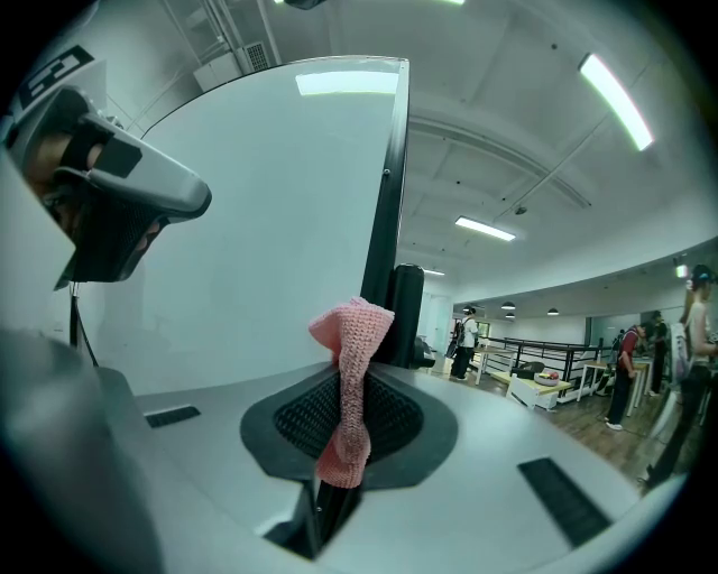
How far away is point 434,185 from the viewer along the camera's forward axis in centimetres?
266.1

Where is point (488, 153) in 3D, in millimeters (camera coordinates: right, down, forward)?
(1701, -1652, 1530)

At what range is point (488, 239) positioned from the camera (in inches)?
138.52

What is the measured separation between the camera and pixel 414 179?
2660 millimetres

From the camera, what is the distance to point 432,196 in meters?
2.954

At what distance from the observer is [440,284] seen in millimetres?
4842

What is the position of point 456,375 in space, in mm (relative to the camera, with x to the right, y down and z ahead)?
(2194, 2063, 3136)

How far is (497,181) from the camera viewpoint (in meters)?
2.034

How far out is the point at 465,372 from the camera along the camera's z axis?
3065 millimetres

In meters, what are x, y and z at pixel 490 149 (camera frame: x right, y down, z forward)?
(1.693, -1.660, 1.467)

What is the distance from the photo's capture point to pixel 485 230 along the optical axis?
235.8cm

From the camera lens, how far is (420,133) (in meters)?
1.639
